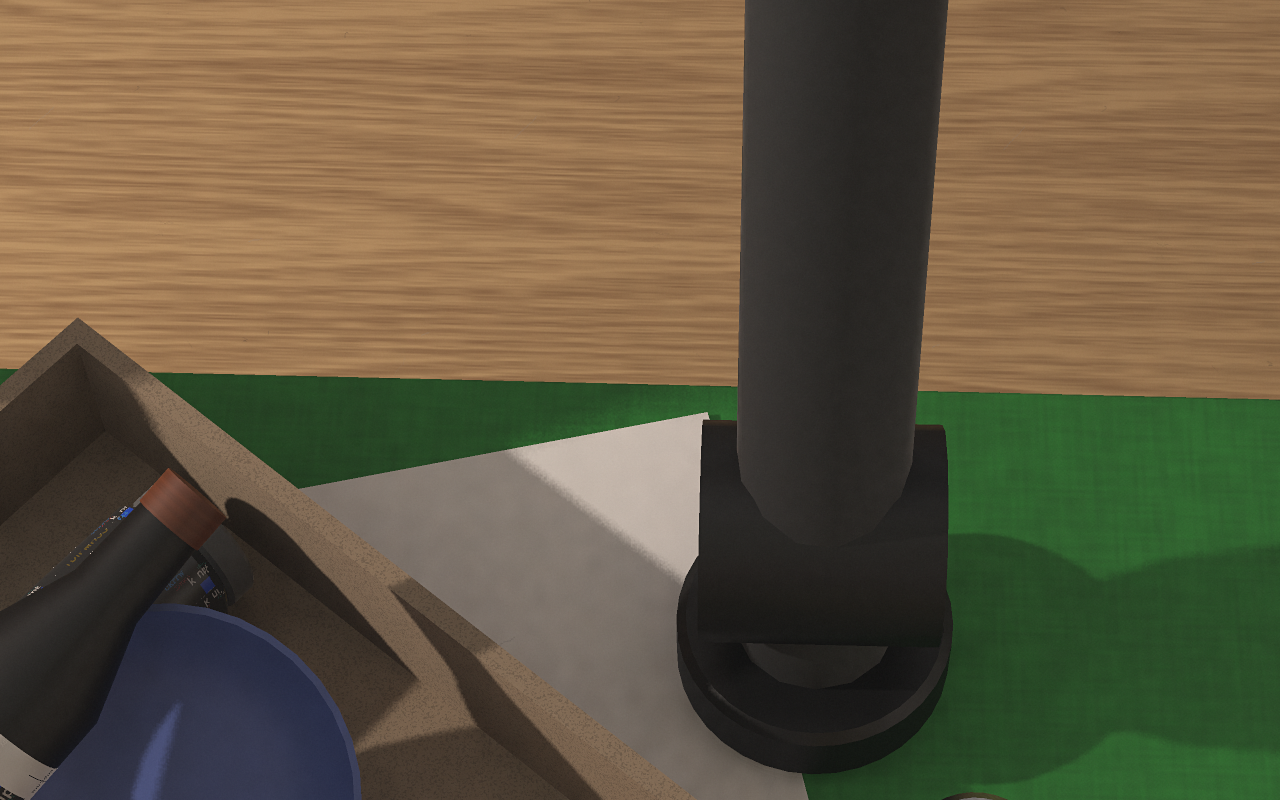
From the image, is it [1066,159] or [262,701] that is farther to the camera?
[1066,159]

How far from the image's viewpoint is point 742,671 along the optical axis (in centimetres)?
124.1

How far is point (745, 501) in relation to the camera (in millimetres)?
1153

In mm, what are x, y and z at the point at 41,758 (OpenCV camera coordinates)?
(-229, 137, 1146)

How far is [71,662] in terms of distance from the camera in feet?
3.749

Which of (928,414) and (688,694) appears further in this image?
(928,414)

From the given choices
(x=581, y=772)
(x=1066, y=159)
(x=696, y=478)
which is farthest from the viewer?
(x=1066, y=159)

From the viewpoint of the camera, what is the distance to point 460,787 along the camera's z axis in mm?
1251

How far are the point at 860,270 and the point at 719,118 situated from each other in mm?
1170

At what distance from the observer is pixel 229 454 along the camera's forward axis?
1.255 metres

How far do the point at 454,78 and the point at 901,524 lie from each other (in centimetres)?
114.6

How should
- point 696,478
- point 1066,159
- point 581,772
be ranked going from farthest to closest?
point 1066,159
point 696,478
point 581,772

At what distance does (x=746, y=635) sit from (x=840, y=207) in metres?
0.221

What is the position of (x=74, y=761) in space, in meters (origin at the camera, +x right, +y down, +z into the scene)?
(-0.231, 0.148, 1.222)

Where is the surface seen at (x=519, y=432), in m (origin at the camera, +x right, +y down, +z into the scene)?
(-0.054, 0.015, 1.349)

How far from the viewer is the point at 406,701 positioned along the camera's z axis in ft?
4.174

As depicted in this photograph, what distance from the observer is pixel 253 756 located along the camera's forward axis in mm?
1217

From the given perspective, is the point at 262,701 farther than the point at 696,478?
No

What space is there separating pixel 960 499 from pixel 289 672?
317 mm

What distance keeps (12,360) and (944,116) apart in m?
0.697

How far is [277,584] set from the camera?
4.276ft

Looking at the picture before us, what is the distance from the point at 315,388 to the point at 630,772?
0.925 ft

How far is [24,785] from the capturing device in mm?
1147
